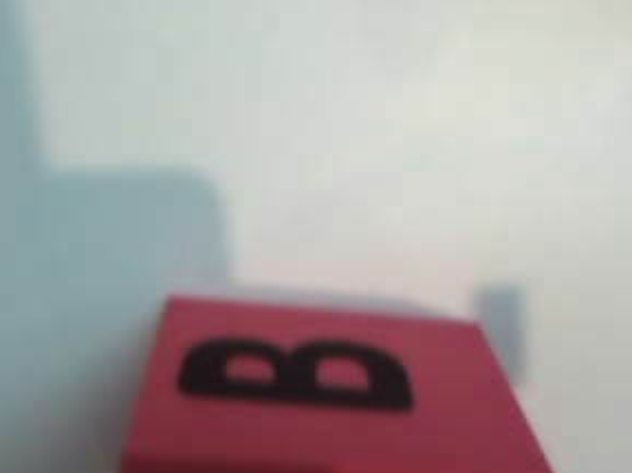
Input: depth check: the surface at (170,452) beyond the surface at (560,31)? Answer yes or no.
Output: no
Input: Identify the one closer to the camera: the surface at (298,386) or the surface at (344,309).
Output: the surface at (298,386)
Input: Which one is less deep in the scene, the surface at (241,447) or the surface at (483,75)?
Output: the surface at (241,447)
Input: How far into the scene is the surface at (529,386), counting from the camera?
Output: 6.6 in
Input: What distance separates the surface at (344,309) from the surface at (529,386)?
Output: 1.4 in
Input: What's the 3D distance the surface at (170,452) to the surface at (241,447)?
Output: 0.3 in
